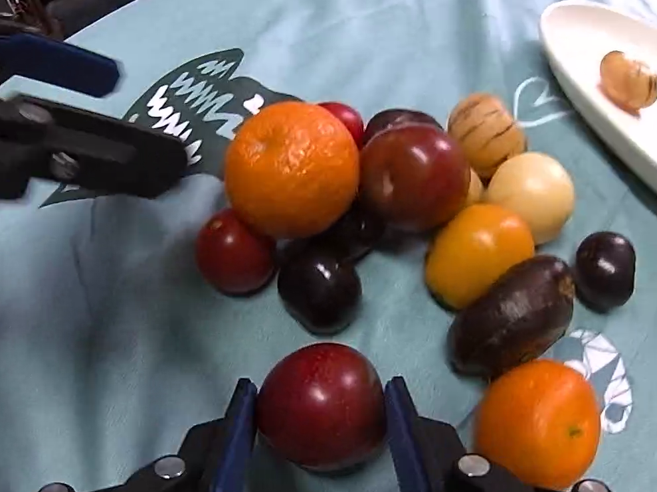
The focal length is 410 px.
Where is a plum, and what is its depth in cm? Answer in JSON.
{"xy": [323, 408], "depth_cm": 10.4}
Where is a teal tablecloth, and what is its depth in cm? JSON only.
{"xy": [77, 331], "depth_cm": 15.4}
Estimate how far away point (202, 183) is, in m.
0.176
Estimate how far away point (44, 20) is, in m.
1.889
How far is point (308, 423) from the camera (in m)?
0.104
